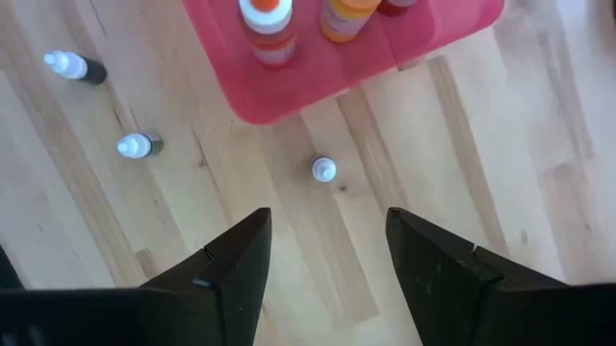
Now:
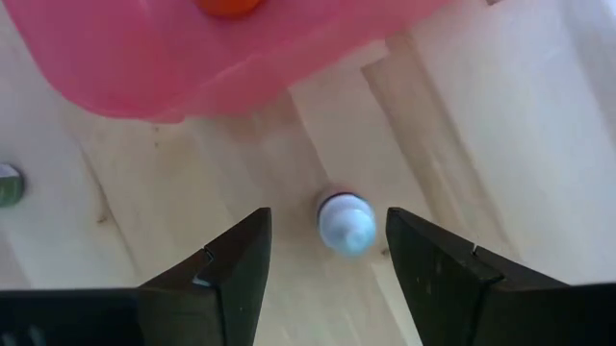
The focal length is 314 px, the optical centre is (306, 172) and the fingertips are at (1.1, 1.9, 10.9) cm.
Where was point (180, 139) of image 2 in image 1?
[245, 127]
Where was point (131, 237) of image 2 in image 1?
[216, 174]
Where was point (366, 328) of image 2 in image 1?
[330, 226]
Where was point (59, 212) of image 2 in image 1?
[179, 159]
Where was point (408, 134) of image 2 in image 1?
[356, 131]
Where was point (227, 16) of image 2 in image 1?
[275, 69]
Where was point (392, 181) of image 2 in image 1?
[346, 153]
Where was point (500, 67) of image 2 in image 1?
[403, 102]
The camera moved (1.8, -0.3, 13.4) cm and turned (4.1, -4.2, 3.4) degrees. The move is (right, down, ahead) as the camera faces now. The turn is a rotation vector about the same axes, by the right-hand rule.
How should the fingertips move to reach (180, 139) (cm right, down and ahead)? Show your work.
Same point in image 1: (245, 127)
Lens distortion: small
Corrected for the turn = (245, 127) rotated by (-4.1, 4.2, -3.4) degrees = (267, 153)
Shift in x = 267 - 180 = 87 px
Pixels from centre = 267 - 306 = -39 px
Depth = (focal length * move right - pixels from centre * move ahead) / shift = (314 * 1.8 - (-39) * 13.4) / 87 = (565.2 - (-522.6)) / 87 = 1087.8 / 87 = 12.5 cm
Right of the camera = (x - centre x) * depth / focal length = (180 - 306) * 12.5 / 314 = -5.0 cm
Down from the camera = (y - centre y) * depth / focal length = (139 - 172) * 12.5 / 314 = -1.3 cm
Offset = (right, down, depth) - fingertips = (-5.0, -1.3, 12.5) - (1.1, 1.9, 10.9) = (-6.1, -3.2, 1.6) cm
Would the fingertips close on that exact spot? no
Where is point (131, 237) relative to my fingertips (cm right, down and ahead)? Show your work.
Same point in image 1: (216, 174)
Lens distortion: small
Corrected for the turn = (216, 174) rotated by (-4.1, 4.2, -3.4) degrees = (241, 201)
Shift in x = 241 - 131 = 110 px
Pixels from centre = 241 - 306 = -65 px
Depth = (focal length * move right - pixels from centre * move ahead) / shift = (314 * 1.8 - (-65) * 13.4) / 110 = (565.2 - (-871)) / 110 = 1436.2 / 110 = 13.1 cm
Right of the camera = (x - centre x) * depth / focal length = (131 - 306) * 13.1 / 314 = -7.3 cm
Down from the camera = (y - centre y) * depth / focal length = (237 - 172) * 13.1 / 314 = 2.7 cm
Offset = (right, down, depth) - fingertips = (-7.3, 2.7, 13.1) - (1.1, 1.9, 10.9) = (-8.4, 0.8, 2.2) cm
Would the fingertips close on that exact spot? no
